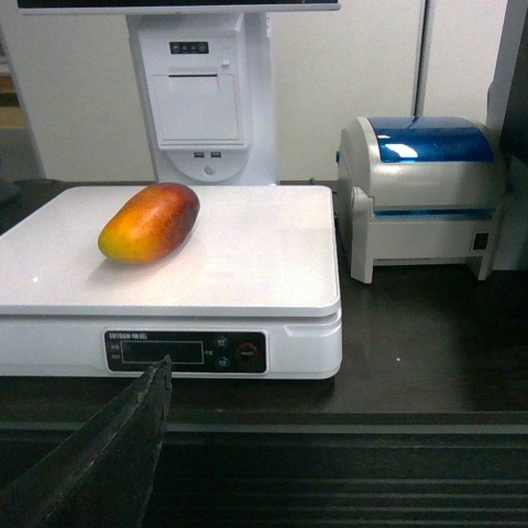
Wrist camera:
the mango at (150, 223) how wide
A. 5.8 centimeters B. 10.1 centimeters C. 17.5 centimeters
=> A. 5.8 centimeters
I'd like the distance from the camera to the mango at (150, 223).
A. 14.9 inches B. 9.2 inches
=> A. 14.9 inches
